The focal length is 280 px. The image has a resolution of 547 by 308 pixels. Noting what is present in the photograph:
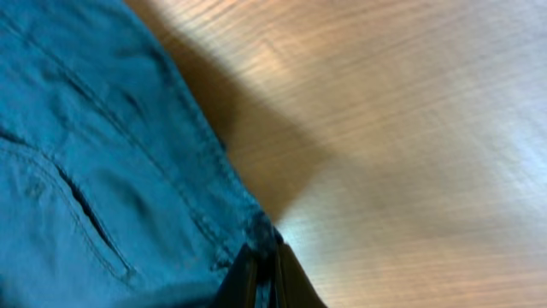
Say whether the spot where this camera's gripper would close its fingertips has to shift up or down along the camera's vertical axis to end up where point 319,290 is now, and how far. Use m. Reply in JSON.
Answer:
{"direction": "down", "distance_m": 0.038}

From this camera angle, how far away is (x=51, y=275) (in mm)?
192

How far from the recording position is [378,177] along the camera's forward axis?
114 millimetres

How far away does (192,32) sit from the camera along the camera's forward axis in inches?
4.20

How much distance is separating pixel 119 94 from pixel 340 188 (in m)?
0.106

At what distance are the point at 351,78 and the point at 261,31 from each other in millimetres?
37

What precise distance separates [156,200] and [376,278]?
0.382ft

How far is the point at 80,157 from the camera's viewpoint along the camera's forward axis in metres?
0.144

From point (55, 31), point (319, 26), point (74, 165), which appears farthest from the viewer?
point (74, 165)

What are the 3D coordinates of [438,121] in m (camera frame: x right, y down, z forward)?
(0.061, -0.012, 0.100)

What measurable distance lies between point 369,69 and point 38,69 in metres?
0.148

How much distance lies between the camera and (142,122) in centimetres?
12.5

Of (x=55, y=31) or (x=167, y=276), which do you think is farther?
(x=167, y=276)

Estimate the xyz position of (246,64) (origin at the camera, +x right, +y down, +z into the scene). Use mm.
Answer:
(-9, -34, 107)

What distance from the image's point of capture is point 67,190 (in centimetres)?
15.6

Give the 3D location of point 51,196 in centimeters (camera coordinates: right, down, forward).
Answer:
(-13.0, 2.6, 16.2)

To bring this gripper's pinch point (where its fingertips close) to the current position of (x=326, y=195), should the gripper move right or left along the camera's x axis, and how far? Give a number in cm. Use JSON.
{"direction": "right", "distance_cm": 2.5}

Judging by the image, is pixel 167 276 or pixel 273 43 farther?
pixel 167 276

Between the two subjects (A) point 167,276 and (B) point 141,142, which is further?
(A) point 167,276

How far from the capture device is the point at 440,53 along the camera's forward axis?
0.092 m

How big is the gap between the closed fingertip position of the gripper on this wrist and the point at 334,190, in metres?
0.042

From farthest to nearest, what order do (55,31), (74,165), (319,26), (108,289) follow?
(108,289), (74,165), (55,31), (319,26)

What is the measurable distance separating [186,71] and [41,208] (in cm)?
13.9

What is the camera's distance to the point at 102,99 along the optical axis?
0.126 metres

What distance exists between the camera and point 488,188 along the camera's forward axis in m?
0.106

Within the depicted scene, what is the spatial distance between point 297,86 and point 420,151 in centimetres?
5.3

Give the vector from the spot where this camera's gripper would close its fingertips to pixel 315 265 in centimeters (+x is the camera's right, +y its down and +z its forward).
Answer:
(2.3, 2.2, 4.5)
